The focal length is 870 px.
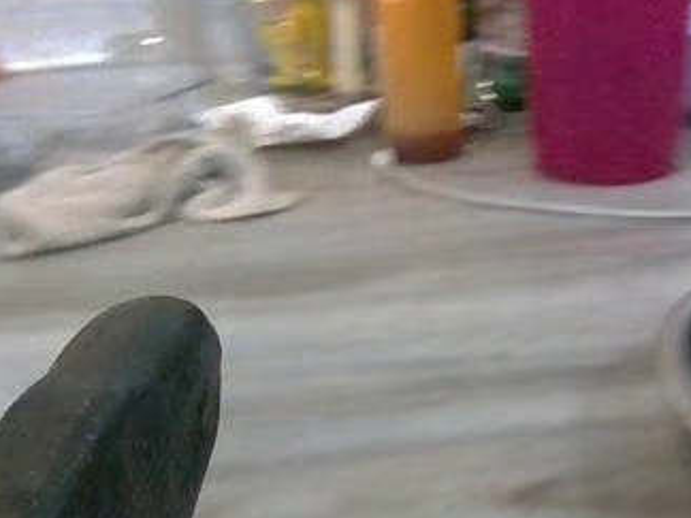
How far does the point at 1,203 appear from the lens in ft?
1.518

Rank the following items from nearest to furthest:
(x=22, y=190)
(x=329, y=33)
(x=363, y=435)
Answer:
(x=363, y=435), (x=22, y=190), (x=329, y=33)

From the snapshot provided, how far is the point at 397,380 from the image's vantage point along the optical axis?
0.298 meters

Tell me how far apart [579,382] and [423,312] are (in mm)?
81

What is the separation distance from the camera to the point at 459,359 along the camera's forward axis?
1.007 feet

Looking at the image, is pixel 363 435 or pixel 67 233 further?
pixel 67 233

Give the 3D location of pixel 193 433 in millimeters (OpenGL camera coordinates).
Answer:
(-16, -19, -95)

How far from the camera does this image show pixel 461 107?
0.526m

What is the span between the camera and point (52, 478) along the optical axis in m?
0.066

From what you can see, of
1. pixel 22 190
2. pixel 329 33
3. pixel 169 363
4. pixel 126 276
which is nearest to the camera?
pixel 169 363

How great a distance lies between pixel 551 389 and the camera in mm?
280

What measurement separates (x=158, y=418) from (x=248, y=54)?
2.234 feet

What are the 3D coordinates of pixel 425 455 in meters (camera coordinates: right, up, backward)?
(0.024, -0.059, -0.256)

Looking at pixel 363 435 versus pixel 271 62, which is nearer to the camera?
pixel 363 435

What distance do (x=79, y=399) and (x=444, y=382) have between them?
0.744 feet

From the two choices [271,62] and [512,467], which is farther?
[271,62]

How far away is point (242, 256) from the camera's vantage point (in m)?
0.422

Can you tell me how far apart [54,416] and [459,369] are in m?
0.236

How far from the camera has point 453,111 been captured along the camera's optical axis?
1.713 feet

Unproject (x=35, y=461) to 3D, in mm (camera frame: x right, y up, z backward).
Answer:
(-24, -16, -68)

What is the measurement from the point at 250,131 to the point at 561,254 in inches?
11.00

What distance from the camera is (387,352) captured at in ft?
1.039
